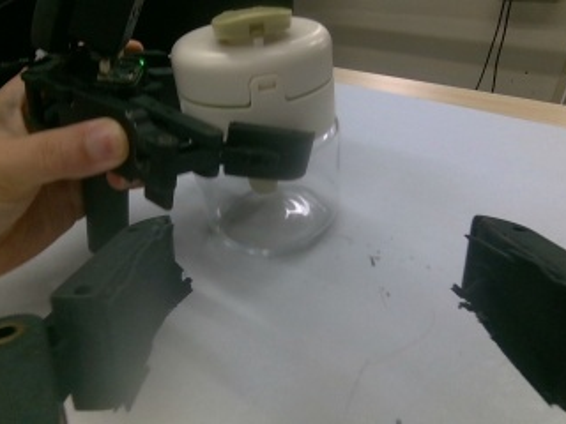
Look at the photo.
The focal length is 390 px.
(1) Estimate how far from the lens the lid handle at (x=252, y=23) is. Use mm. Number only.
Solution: 158
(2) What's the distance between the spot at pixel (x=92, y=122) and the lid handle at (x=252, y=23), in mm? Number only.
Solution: 75
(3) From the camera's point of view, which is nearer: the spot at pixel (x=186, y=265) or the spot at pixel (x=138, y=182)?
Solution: spot at pixel (x=138, y=182)
